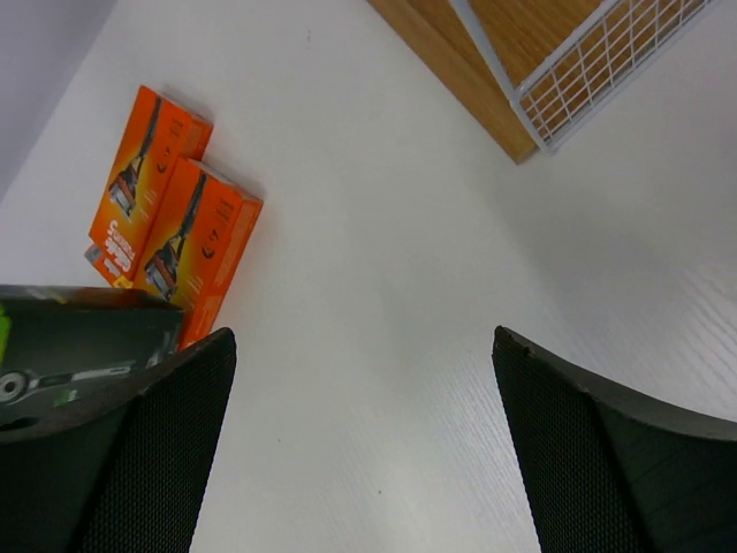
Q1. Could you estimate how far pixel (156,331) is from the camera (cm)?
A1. 37.4 cm

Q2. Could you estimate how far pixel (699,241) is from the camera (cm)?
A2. 22.4 cm

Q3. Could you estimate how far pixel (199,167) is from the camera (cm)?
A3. 39.6 cm

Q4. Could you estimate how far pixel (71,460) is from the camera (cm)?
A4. 6.8 cm

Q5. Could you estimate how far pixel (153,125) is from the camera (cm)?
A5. 43.8 cm

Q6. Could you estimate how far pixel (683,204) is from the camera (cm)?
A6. 22.8 cm

